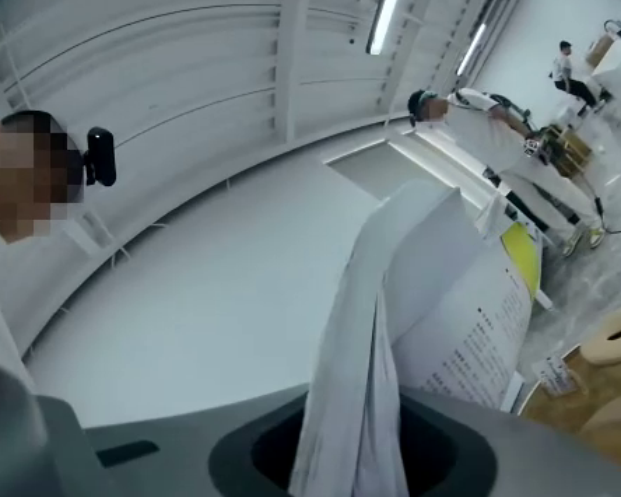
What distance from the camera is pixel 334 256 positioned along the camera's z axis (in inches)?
61.50

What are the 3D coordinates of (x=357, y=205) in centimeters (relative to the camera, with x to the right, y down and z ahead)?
(42.8, -41.4, 194.7)

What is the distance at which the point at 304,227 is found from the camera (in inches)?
68.26

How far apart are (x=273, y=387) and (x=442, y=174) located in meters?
3.487

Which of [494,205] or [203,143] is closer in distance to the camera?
[494,205]

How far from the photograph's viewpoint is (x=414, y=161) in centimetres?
301.3

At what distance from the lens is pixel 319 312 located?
1282 millimetres

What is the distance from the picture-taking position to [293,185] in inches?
81.62

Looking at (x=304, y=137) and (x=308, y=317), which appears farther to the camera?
(x=304, y=137)

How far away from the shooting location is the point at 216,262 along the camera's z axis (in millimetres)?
1488

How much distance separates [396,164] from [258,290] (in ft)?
8.615

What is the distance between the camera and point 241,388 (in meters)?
0.977

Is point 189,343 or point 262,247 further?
point 262,247

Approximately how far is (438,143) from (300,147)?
9.043ft

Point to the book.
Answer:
(466,308)

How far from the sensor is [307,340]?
116.8 centimetres

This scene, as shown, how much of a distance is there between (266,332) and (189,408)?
0.595m

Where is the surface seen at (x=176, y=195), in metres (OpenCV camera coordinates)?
(-1.130, -0.463, 1.715)
